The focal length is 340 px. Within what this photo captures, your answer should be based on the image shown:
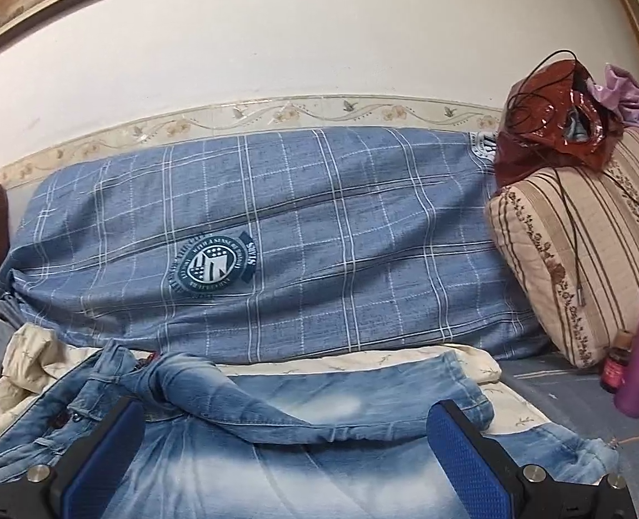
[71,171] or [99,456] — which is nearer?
[99,456]

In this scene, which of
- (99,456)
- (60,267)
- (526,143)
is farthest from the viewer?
(60,267)

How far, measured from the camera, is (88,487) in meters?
0.056

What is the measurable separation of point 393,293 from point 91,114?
1.010 m

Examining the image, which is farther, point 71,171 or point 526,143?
point 71,171

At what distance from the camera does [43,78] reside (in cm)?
78.5

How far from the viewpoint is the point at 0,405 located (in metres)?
0.311

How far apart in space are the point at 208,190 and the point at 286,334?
30.7 centimetres

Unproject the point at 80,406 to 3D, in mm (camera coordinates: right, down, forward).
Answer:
(-319, 191, 343)

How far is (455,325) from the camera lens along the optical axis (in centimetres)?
53.8

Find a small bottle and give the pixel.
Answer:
(616, 363)

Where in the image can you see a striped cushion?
[583,251]

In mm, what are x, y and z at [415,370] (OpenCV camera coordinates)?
(132, 146, 431)

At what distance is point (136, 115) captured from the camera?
84.2 cm

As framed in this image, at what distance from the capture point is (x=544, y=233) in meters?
0.418

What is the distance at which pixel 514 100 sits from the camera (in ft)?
1.797

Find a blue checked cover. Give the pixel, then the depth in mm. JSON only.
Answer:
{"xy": [305, 251], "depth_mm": 586}

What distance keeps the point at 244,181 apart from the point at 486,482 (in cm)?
61.6

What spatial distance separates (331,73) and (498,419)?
35.83 inches

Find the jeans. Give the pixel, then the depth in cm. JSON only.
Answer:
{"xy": [277, 474], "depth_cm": 26.9}

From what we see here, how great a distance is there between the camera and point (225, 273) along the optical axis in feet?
1.832
